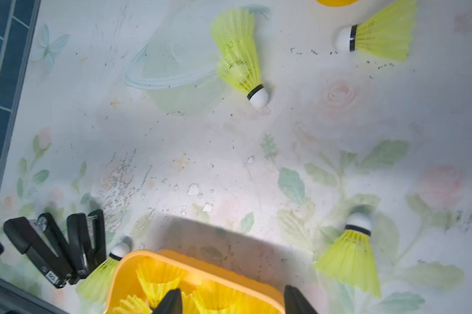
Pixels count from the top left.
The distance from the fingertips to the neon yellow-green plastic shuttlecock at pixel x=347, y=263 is 18.4 centimeters.
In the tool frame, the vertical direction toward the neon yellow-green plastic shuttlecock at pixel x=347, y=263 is down.
